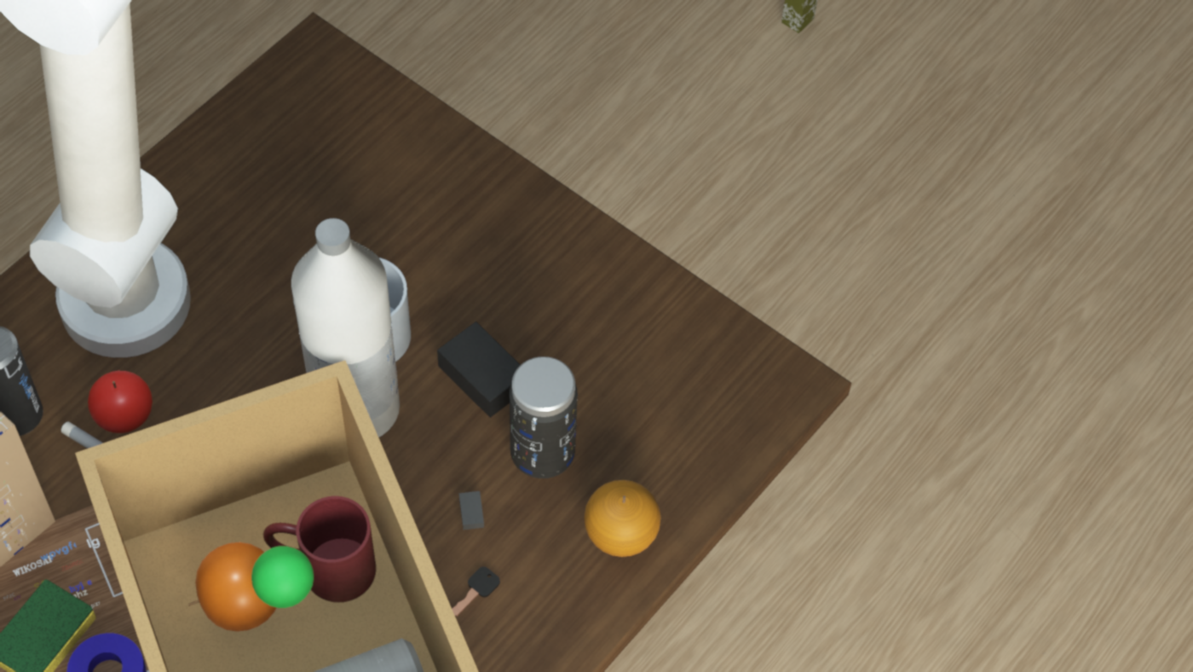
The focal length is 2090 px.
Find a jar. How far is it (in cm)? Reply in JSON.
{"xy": [543, 417], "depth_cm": 198.8}
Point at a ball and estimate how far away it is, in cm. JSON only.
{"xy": [282, 576], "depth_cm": 189.5}
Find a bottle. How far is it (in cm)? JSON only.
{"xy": [348, 317], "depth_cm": 190.8}
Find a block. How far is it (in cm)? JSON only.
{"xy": [471, 510], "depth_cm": 205.9}
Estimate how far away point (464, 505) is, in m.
2.062
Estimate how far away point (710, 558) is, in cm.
286.7
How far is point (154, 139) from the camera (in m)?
3.216
